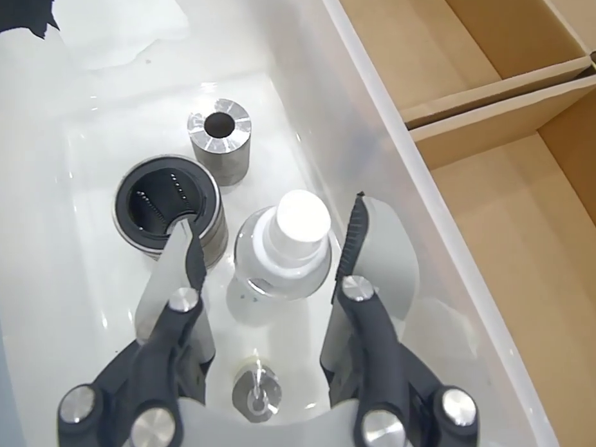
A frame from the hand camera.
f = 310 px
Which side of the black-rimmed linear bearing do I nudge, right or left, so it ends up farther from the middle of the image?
Right
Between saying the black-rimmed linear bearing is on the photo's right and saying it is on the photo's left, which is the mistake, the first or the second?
The first
